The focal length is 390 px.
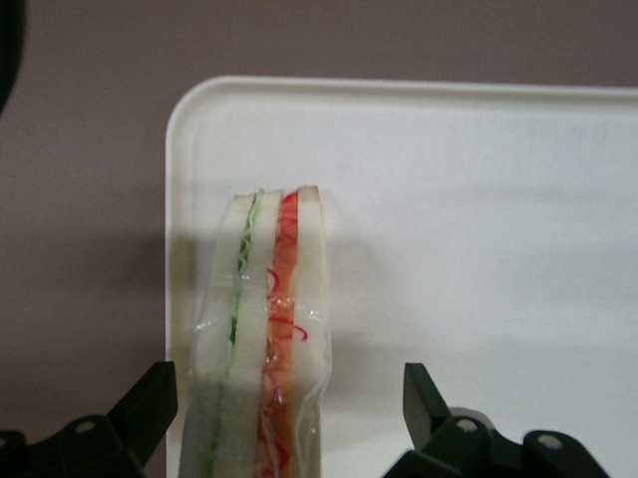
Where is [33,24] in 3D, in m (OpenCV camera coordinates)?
(-0.154, -0.118, 0.207)

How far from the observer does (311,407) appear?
5.71 inches

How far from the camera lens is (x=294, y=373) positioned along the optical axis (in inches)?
5.61

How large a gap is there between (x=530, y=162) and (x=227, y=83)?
16.7cm

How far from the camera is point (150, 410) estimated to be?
4.97 inches

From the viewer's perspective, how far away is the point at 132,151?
0.21 m

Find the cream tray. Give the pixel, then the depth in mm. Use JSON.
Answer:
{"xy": [478, 199], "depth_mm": 209}

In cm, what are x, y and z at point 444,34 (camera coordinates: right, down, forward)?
(6.5, -11.1, 20.3)

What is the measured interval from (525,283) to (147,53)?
9.51 inches

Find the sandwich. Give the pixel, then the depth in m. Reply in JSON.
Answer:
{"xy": [262, 329], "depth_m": 0.149}

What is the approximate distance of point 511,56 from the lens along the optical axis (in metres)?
0.20

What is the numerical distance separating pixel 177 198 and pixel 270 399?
123 mm

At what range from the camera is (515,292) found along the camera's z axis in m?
0.21

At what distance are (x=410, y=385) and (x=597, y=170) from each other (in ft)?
0.54

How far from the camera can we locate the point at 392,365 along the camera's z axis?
0.712ft

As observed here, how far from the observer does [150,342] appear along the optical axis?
0.720 ft
